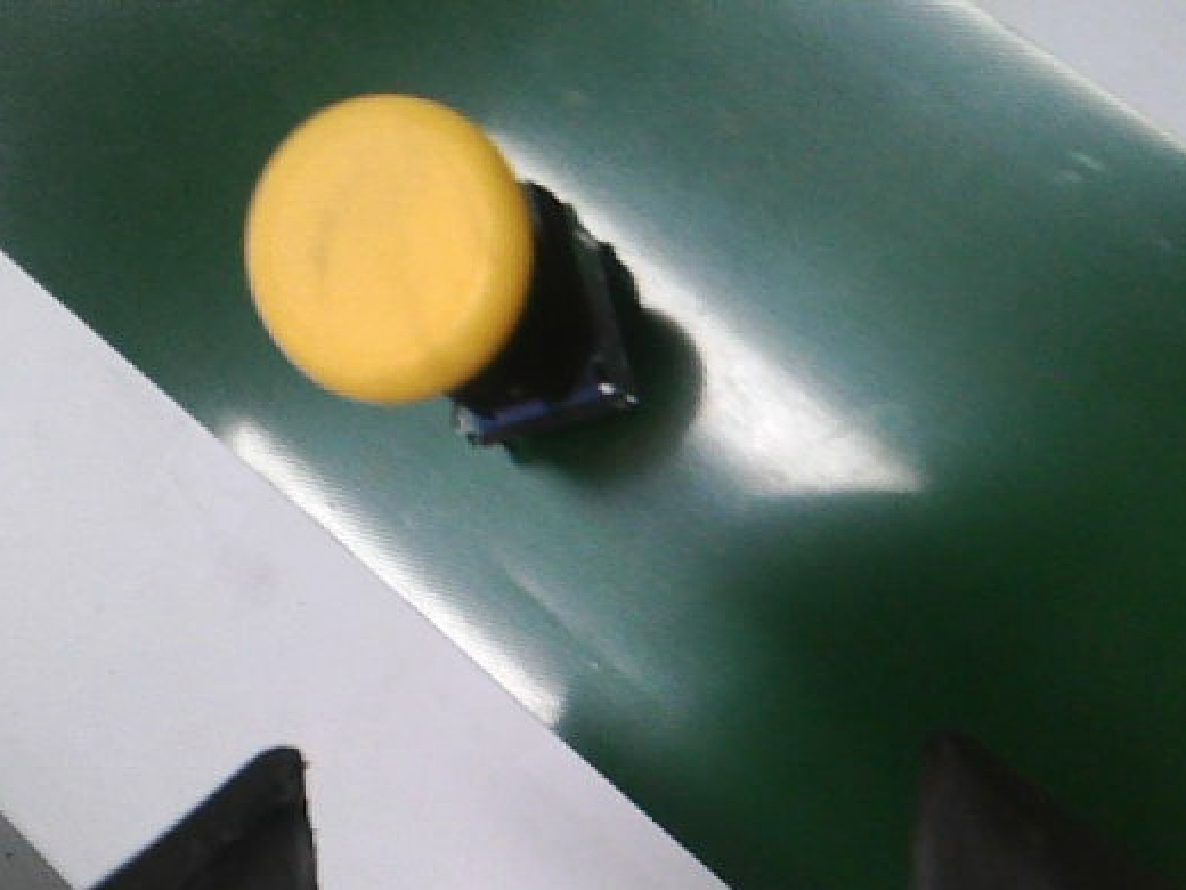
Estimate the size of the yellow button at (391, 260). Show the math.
Physical size ≈ 3.7 cm
Edge pixels: (351, 99), (425, 396)
Size in pixels = sqrt((425 - 351)^2 + (396 - 99)^2) = 306 px
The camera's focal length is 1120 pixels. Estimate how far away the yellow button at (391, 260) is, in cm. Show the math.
Depth = focal length * physical size / size in pixels = 1120 * 3.7 / 306 = 13.5 cm
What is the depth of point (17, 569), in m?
0.32
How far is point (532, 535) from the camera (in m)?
0.21
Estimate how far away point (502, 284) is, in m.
0.14
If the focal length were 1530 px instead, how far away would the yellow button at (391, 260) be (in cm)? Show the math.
Depth = focal length * physical size / size in pixels = 1530 * 3.7 / 306 = 18.5 cm
